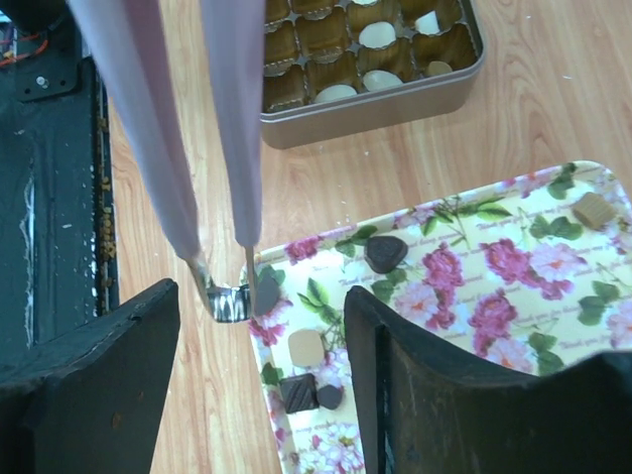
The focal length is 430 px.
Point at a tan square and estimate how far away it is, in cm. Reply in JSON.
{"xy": [594, 209], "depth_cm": 31.3}
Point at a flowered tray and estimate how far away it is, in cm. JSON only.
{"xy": [500, 262], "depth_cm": 33.1}
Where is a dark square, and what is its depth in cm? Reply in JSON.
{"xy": [299, 391], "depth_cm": 32.4}
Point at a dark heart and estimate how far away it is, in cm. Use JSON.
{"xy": [384, 253], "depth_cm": 34.2}
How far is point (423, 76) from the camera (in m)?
0.35
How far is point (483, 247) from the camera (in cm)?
33.5
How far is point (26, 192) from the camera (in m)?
0.42
